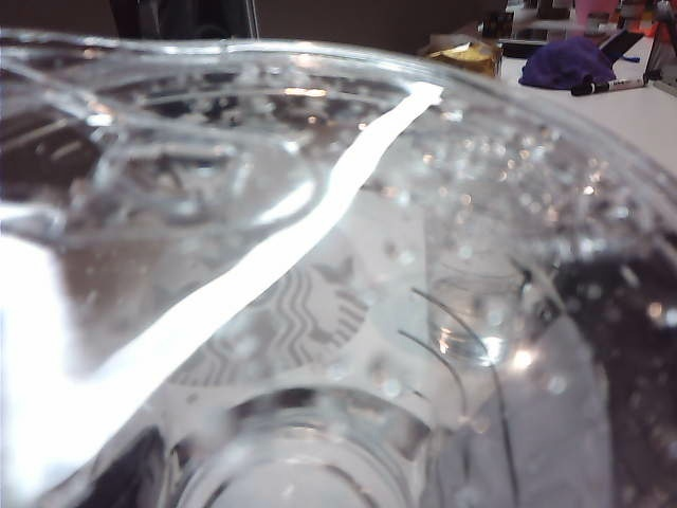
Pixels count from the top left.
1. Can you measure the spot at (419, 34) to the spot at (633, 47), in meters? Reply in plain English.
Straight-line distance, the spot at (419, 34) to the spot at (633, 47): 0.499 m.
2. How long would a straight line from the spot at (605, 91) to the spot at (641, 112) be, in meters? Answer in a sentence.
The direct distance between the spot at (605, 91) and the spot at (641, 112) works out to 0.106 m.
3. Can you tell how far the spot at (493, 73) is from the camera, in meters? Answer in a sentence.
The depth of the spot at (493, 73) is 0.833 m.
4. How far from the camera would you say the spot at (419, 34) is, in meters? Answer in a sentence.
The spot at (419, 34) appears at a camera distance of 0.936 m.
5. How far is the spot at (409, 25) from the spot at (493, 73), in meters? Answer in a sentence.
The real-world distance between the spot at (409, 25) and the spot at (493, 73) is approximately 0.190 m.
6. From the camera's point of view, is the spot at (409, 25) more than 0.6 m away? (Y/N)
Y
7. Range to the spot at (605, 91), in meters? Answer in a sentence.
The distance from the camera to the spot at (605, 91) is 0.812 m.
8. Estimate depth: the spot at (633, 47). Report lengths in meters. Answer in a sentence.
In camera coordinates, the spot at (633, 47) has a depth of 1.052 m.
